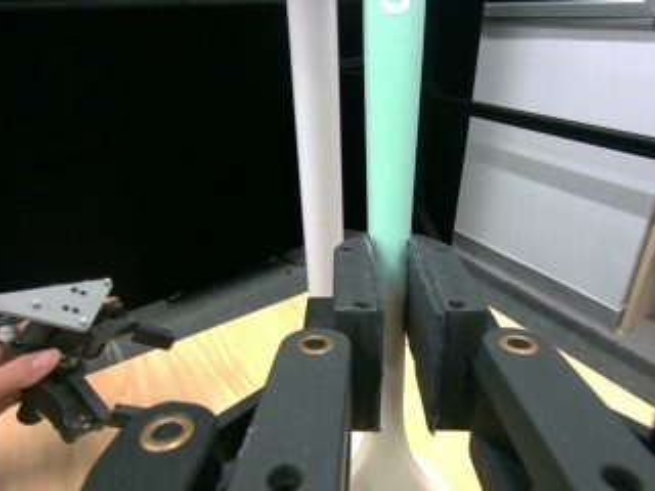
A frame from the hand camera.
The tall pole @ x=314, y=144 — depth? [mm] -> 186 millimeters
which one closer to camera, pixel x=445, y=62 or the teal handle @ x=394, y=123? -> the teal handle @ x=394, y=123
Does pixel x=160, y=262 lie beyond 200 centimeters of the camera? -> no
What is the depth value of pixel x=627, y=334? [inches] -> 57.6 inches
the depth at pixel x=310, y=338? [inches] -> 2.8 inches
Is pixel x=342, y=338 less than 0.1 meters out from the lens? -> yes
